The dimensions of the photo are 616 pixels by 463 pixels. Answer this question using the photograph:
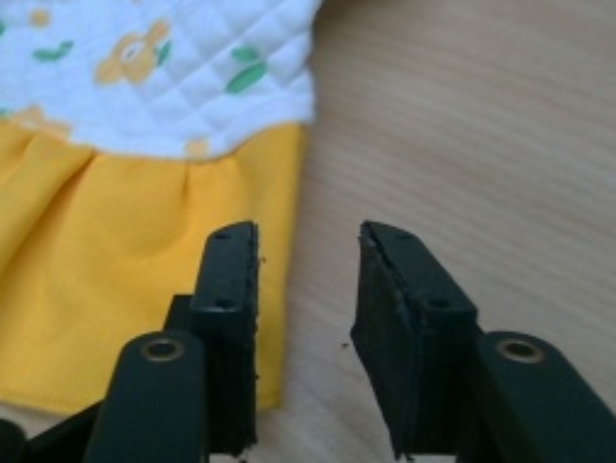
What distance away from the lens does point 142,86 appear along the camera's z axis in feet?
0.567

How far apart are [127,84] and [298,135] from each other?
0.204ft

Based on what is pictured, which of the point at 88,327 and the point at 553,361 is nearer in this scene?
the point at 553,361

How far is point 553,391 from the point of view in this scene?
65 mm

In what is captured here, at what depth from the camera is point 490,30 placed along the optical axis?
0.201m

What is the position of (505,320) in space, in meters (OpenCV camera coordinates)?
(0.050, 0.023, 0.141)

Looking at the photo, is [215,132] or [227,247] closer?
[227,247]

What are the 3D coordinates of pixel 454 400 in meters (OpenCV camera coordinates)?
(0.021, 0.025, 0.079)

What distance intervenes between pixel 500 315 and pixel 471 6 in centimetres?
12.7

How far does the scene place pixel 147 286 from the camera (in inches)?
5.40

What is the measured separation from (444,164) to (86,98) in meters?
0.119

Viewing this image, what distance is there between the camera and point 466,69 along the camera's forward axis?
19.0 cm

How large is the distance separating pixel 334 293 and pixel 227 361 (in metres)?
0.070

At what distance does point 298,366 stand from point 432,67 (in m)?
0.118

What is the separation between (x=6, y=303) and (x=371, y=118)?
0.412ft

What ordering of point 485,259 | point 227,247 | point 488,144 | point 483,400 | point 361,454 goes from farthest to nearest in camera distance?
point 488,144 > point 485,259 > point 361,454 > point 227,247 > point 483,400

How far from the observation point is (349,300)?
0.472 feet

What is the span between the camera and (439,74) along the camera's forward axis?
0.619ft

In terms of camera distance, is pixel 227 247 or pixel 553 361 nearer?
pixel 553 361

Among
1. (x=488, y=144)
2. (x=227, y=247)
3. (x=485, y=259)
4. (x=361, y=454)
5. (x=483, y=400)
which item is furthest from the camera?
(x=488, y=144)

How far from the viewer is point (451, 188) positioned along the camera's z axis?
0.163m

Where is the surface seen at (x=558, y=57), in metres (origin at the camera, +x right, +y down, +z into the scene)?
(0.087, -0.061, 0.193)

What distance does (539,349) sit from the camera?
0.074m
